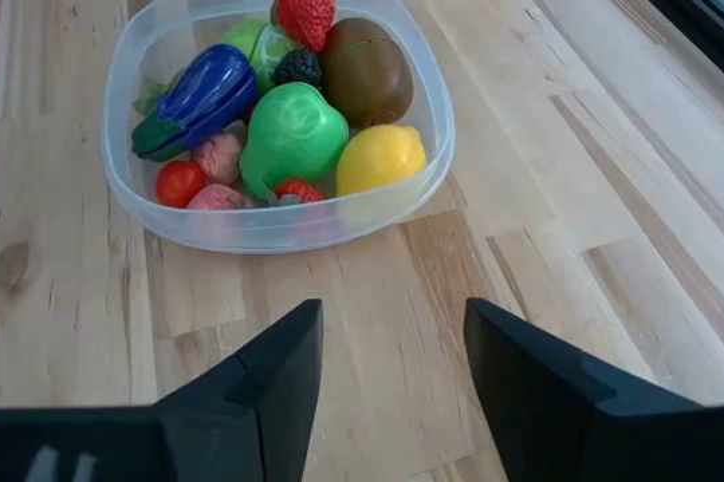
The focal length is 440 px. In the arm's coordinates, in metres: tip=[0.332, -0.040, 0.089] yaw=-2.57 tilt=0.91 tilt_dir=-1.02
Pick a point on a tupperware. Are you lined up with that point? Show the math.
Tupperware: pixel (276, 216)
Spot straight below the gripper: (377, 402)
Error right in the image ~ -0.046 m
Error up in the image ~ 0.073 m
Image right, in the arm's axes = (cos(yaw), sin(yaw)) = (cos(-2.57), sin(-2.57)) = (-0.841, -0.541)
Image up, in the arm's axes = (-sin(yaw), cos(yaw)) = (0.541, -0.841)
Move = error right * image right + error up * image up = -0.046 * (-0.841, -0.541) + 0.073 * (0.541, -0.841) = (0.078, -0.037) m
Target = tip + move = (0.332, -0.040) + (0.078, -0.037) = (0.410, -0.077) m
Length of the move = sqrt(0.078**2 + (-0.037)**2) = 0.086 m
Lined up (within 0.02 m)? 0.086 >= 0.02, so no
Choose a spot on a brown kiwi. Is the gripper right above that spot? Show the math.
Brown kiwi: pixel (366, 70)
Spot straight below the gripper: (377, 402)
Error right in the image ~ -0.005 m
Error up in the image ~ 0.154 m
Image right, in the arm's axes = (cos(yaw), sin(yaw)) = (cos(-2.57), sin(-2.57)) = (-0.841, -0.541)
Image up, in the arm's axes = (-sin(yaw), cos(yaw)) = (0.541, -0.841)
Move = error right * image right + error up * image up = -0.005 * (-0.841, -0.541) + 0.154 * (0.541, -0.841) = (0.088, -0.127) m
Target = tip + move = (0.332, -0.040) + (0.088, -0.127) = (0.420, -0.167) m
Length of the move = sqrt(0.088**2 + (-0.127)**2) = 0.155 m
Lined up (within 0.02 m)? 0.155 >= 0.02, so no
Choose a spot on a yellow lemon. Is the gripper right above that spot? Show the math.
Yellow lemon: pixel (380, 159)
Spot straight below the gripper: (377, 402)
Error right in the image ~ 0.001 m
Error up in the image ~ 0.100 m
Image right, in the arm's axes = (cos(yaw), sin(yaw)) = (cos(-2.57), sin(-2.57)) = (-0.841, -0.541)
Image up, in the arm's axes = (-sin(yaw), cos(yaw)) = (0.541, -0.841)
Move = error right * image right + error up * image up = 0.001 * (-0.841, -0.541) + 0.100 * (0.541, -0.841) = (0.053, -0.085) m
Target = tip + move = (0.332, -0.040) + (0.053, -0.085) = (0.385, -0.125) m
Length of the move = sqrt(0.053**2 + (-0.085)**2) = 0.100 m
Lined up (within 0.02 m)? 0.100 >= 0.02, so no
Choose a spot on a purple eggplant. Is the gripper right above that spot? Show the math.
Purple eggplant: pixel (196, 97)
Spot straight below the gripper: (377, 402)
Error right in the image ~ -0.087 m
Error up in the image ~ 0.126 m
Image right, in the arm's axes = (cos(yaw), sin(yaw)) = (cos(-2.57), sin(-2.57)) = (-0.841, -0.541)
Image up, in the arm's axes = (-sin(yaw), cos(yaw)) = (0.541, -0.841)
Move = error right * image right + error up * image up = -0.087 * (-0.841, -0.541) + 0.126 * (0.541, -0.841) = (0.141, -0.059) m
Target = tip + move = (0.332, -0.040) + (0.141, -0.059) = (0.473, -0.099) m
Length of the move = sqrt(0.141**2 + (-0.059)**2) = 0.153 m
Lined up (within 0.02 m)? 0.153 >= 0.02, so no
